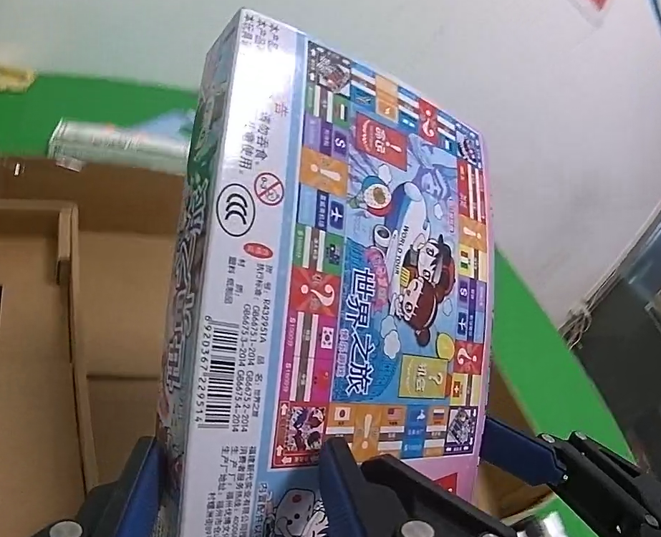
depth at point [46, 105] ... 54 centimetres
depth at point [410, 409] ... 14 centimetres
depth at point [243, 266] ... 11 centimetres
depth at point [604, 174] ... 149 centimetres
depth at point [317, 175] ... 13 centimetres
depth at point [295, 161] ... 13 centimetres
